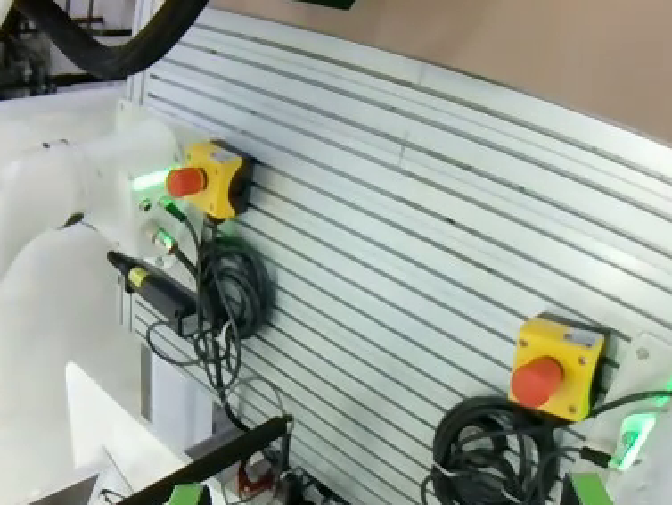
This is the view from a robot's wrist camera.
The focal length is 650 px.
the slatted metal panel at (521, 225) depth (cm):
61
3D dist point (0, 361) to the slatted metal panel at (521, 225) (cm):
194
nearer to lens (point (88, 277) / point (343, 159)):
point (343, 159)
